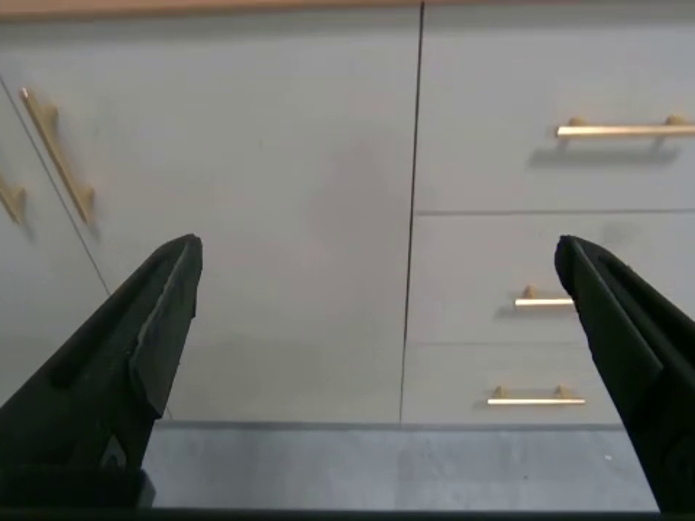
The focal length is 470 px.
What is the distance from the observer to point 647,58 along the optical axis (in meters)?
0.393

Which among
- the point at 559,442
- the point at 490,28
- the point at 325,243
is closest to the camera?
the point at 490,28

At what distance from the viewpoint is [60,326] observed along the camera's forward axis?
0.643 metres

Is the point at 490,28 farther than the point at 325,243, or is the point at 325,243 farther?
the point at 325,243

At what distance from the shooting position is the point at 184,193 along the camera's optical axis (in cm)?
49.2

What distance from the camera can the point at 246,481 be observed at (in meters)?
0.812

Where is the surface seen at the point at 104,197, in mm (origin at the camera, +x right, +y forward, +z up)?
(-256, 501, 67)

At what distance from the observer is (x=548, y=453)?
2.671 ft

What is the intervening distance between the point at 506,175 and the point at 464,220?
0.063 meters

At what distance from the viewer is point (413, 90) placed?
1.350 feet

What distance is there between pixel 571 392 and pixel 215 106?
62.3 centimetres

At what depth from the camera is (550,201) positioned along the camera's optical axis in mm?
487

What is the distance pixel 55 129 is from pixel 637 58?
0.527 m

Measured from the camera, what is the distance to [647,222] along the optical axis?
505mm

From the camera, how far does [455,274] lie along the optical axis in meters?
0.550

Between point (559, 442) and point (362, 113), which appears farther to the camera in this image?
point (559, 442)

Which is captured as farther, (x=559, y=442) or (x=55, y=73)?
(x=559, y=442)

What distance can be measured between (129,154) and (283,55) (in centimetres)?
18.7

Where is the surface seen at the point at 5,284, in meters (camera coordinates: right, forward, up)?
(-0.431, 0.594, -0.030)

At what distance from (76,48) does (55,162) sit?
12.0 centimetres

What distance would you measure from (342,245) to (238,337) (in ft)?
0.714

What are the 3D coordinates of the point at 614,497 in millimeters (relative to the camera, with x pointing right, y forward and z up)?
(438, 769, -388)

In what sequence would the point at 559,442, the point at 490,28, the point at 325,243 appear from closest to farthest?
the point at 490,28 < the point at 325,243 < the point at 559,442
